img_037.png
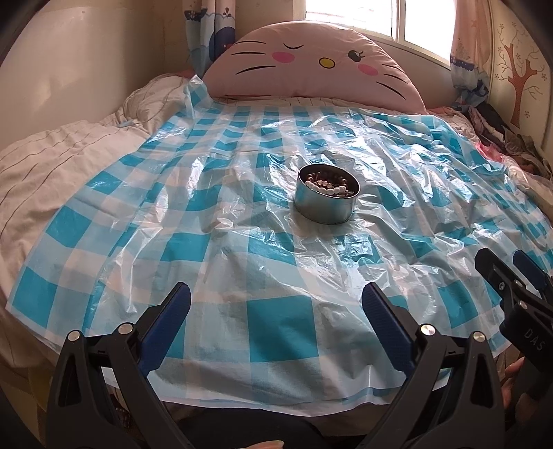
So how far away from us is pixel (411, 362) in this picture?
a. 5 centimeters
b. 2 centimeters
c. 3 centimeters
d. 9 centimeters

a. 5 centimeters

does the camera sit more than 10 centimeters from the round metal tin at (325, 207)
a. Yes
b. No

a. Yes

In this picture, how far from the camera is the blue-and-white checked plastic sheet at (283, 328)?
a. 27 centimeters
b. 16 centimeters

b. 16 centimeters

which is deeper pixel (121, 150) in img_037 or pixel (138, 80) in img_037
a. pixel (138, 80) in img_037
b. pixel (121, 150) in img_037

a. pixel (138, 80) in img_037

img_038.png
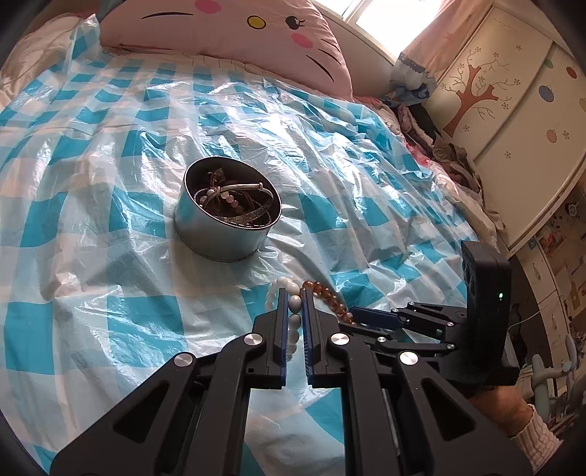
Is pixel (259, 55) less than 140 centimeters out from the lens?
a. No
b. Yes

b. Yes

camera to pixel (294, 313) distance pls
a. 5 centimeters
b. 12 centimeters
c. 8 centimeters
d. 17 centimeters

b. 12 centimeters

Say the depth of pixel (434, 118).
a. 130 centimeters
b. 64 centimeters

a. 130 centimeters

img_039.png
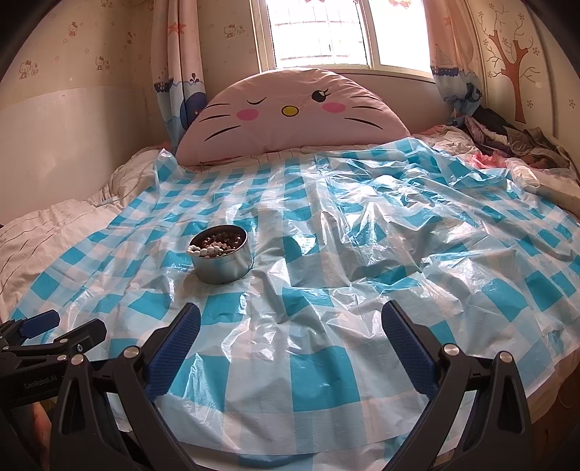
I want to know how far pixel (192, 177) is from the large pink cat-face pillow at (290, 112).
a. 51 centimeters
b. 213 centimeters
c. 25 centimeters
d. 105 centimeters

a. 51 centimeters

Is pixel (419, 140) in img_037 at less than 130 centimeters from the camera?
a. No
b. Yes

b. Yes

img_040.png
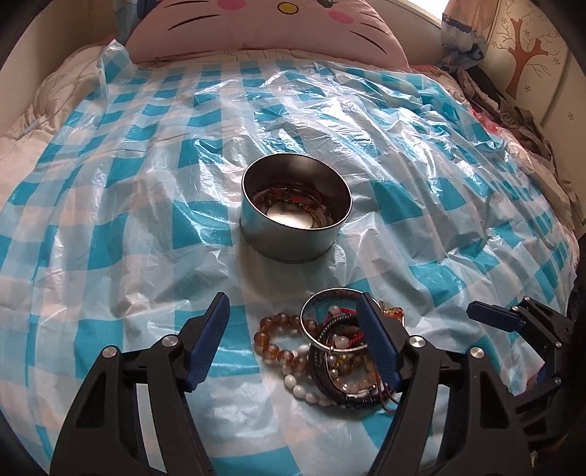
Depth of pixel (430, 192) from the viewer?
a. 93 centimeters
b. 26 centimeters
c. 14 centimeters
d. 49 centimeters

b. 26 centimeters

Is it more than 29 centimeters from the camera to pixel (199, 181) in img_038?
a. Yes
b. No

b. No

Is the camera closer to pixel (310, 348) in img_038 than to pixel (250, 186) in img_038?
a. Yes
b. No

a. Yes

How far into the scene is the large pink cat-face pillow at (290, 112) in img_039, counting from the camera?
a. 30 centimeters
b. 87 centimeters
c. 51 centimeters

b. 87 centimeters

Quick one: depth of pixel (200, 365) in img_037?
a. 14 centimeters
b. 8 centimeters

a. 14 centimeters

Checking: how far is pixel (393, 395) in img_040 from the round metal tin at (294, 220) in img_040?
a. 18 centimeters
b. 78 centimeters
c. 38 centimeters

a. 18 centimeters

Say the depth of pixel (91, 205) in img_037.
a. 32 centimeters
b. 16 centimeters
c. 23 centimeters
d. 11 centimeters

c. 23 centimeters

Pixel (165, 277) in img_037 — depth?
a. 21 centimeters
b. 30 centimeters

a. 21 centimeters

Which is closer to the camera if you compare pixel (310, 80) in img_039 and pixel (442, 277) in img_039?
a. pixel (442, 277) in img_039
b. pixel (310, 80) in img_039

a. pixel (442, 277) in img_039

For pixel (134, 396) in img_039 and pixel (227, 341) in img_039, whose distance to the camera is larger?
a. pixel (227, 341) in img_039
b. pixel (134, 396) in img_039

a. pixel (227, 341) in img_039

